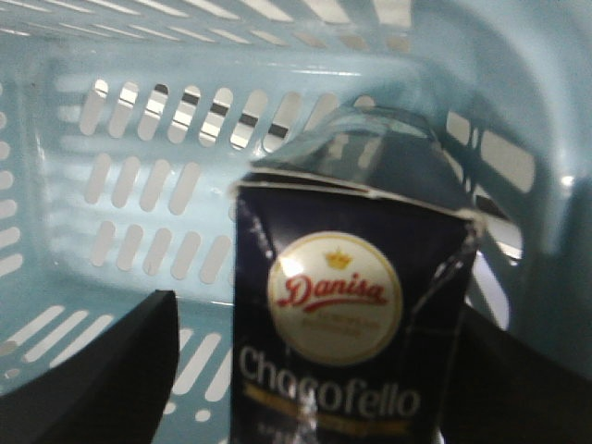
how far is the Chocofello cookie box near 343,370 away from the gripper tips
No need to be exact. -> Distance from the claw tips to the Chocofello cookie box near 343,370 is estimated at 0.04 m.
